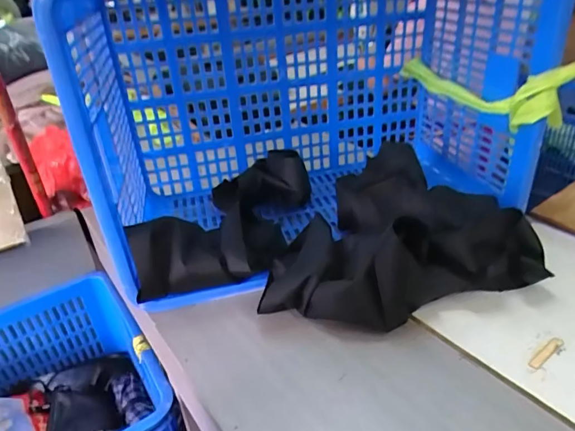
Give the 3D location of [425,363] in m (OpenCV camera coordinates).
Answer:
(0.156, 0.168, 0.496)

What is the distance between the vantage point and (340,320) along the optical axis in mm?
552

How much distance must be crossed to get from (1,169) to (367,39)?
0.855 meters

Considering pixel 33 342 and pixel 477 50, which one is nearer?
pixel 477 50

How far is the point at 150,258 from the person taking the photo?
564 mm

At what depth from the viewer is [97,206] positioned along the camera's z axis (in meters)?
0.548

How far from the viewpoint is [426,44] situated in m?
0.829

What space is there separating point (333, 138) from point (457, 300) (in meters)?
0.424

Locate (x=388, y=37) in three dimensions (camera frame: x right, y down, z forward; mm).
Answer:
(186, -330, 815)

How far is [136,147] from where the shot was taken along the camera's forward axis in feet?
2.546

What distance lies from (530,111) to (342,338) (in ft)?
1.308

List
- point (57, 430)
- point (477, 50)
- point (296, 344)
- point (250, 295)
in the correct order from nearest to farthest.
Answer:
point (296, 344), point (250, 295), point (477, 50), point (57, 430)

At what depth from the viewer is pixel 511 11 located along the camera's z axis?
61.5 cm

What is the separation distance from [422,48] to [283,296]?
57.2 cm

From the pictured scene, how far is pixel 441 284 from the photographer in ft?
1.799

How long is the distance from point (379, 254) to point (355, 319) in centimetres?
9.1

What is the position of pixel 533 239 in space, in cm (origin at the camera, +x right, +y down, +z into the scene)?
(32.8, 3.2, 58.6)

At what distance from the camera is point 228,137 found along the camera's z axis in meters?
0.833

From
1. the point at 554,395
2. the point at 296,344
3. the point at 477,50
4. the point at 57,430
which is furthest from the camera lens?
the point at 57,430

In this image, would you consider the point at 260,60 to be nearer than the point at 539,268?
No

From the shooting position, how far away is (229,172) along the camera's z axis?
33.23 inches

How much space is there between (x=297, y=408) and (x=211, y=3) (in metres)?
0.591

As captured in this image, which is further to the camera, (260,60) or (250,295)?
(260,60)
